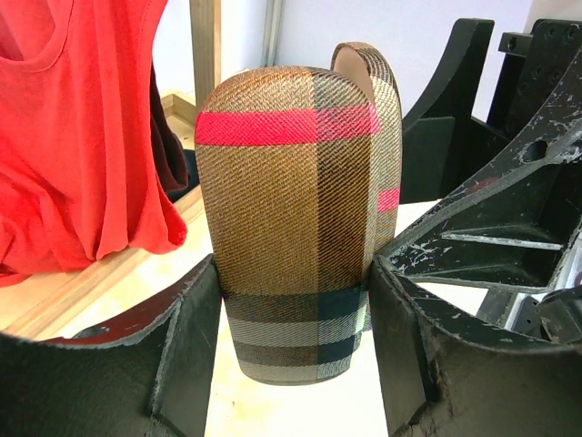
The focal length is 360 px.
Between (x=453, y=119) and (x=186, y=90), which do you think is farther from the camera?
(x=186, y=90)

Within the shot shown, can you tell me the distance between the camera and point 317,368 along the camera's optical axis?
0.469 feet

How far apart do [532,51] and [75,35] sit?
0.855 feet

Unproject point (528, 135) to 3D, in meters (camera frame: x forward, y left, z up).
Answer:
(0.129, -0.086, 0.031)

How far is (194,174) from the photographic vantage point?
56.8 cm

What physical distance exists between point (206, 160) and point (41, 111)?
0.982ft

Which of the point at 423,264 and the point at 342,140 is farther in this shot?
the point at 423,264

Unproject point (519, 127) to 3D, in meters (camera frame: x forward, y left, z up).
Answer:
(0.170, -0.108, 0.044)

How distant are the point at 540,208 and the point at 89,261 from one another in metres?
0.486

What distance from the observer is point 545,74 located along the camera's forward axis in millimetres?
154

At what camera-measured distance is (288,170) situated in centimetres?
11.0

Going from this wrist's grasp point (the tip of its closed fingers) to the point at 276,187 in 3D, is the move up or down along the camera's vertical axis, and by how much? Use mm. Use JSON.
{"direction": "up", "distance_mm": 29}

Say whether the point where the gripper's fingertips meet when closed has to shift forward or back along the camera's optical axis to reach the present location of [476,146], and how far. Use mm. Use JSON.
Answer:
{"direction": "forward", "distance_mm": 48}

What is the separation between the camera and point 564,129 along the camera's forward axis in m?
0.120

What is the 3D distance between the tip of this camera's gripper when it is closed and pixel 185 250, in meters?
0.412

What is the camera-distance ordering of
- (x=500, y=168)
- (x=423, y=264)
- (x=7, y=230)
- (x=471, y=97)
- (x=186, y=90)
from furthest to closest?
(x=186, y=90), (x=7, y=230), (x=471, y=97), (x=423, y=264), (x=500, y=168)

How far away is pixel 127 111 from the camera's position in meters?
0.265

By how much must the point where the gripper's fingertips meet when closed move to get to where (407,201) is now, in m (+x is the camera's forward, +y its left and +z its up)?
(0.066, -0.067, 0.030)

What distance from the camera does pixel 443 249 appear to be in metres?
0.151

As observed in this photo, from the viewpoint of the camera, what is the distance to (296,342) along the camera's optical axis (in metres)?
0.136

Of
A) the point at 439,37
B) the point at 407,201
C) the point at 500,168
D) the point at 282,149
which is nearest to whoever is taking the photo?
the point at 282,149

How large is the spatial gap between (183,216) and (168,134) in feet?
0.671

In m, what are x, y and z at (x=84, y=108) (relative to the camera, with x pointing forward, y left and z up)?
(0.271, 0.163, 0.085)

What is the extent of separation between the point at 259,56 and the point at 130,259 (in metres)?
0.640

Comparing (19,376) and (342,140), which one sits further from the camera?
(342,140)

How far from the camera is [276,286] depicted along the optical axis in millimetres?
127

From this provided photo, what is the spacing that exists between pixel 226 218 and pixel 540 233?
13.0 cm
